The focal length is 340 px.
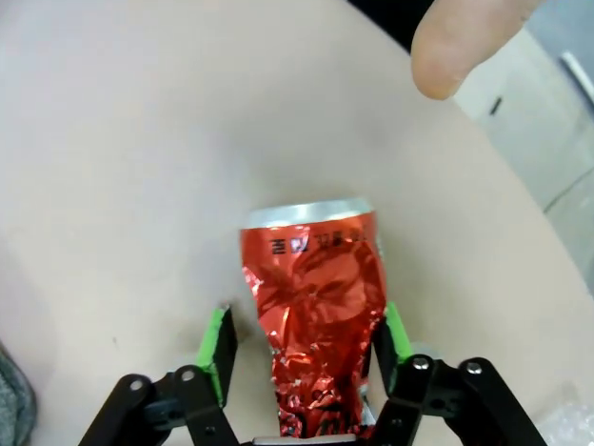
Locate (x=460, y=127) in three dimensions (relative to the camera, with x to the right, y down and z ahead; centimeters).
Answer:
(8.3, -4.9, 16.0)

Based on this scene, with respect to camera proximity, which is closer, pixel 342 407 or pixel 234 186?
pixel 342 407

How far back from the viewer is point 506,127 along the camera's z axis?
1.151 metres

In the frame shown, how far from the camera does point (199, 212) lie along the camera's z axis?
0.154 meters

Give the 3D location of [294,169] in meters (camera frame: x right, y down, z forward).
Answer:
(-0.001, -0.024, 0.156)

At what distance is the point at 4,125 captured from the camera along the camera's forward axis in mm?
144

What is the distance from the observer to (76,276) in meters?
0.151

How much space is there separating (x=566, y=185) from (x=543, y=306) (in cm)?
145.7

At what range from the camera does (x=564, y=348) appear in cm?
17.3

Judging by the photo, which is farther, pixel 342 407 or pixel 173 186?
pixel 173 186

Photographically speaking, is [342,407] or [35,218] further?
[35,218]

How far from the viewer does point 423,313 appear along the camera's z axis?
0.535 feet

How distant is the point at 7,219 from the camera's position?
0.147 meters

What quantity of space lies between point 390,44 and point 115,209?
0.158m

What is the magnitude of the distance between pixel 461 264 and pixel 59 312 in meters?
0.213

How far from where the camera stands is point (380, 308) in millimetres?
119

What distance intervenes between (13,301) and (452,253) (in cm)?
24.4
